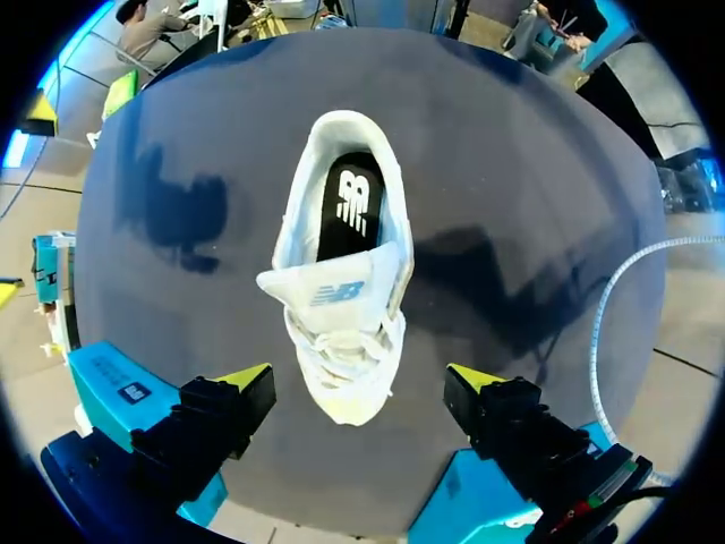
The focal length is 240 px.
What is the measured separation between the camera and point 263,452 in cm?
28.2

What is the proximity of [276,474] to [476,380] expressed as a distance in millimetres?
400

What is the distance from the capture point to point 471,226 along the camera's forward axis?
0.243 meters

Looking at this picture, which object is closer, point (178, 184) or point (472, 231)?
point (472, 231)

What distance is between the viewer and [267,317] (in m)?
0.266

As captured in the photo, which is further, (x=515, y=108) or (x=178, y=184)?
(x=178, y=184)

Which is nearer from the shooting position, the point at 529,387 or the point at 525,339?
the point at 529,387

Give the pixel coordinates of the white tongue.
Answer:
[329, 297]

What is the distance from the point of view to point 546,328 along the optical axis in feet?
0.793

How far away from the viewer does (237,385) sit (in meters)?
0.074

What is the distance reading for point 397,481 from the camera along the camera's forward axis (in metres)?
0.269

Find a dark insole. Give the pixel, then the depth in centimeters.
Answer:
(349, 210), 21.1 centimeters

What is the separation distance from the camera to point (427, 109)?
23.7 centimetres

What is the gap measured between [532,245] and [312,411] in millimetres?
348

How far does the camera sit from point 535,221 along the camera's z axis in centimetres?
23.5

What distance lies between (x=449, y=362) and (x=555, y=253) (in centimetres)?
20.0

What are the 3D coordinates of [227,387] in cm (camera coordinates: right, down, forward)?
(-4.8, 3.9, 7.0)

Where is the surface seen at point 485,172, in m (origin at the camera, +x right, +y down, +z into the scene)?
(0.148, -0.124, 0.237)

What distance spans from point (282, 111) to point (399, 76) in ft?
0.539
